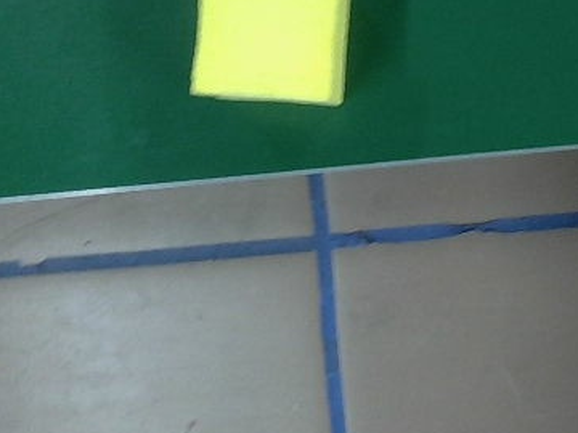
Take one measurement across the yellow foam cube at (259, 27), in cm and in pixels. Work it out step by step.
Real span ~ 7.3 cm
Opposite edges: (198, 24), (347, 33)
Span in pixels = sqrt((347 - 198)**2 + (33 - 24)**2) = 149 px
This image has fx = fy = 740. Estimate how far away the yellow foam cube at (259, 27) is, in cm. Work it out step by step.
Distance = focal length * real span / span in pixels = 740 * 7.3 / 149 = 36.3 cm
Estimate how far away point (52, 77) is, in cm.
37.5
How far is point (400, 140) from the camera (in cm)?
37.5
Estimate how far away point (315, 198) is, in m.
0.481
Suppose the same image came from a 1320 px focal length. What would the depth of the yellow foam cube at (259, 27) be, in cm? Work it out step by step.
Distance = focal length * real span / span in pixels = 1320 * 7.3 / 149 = 64.7 cm
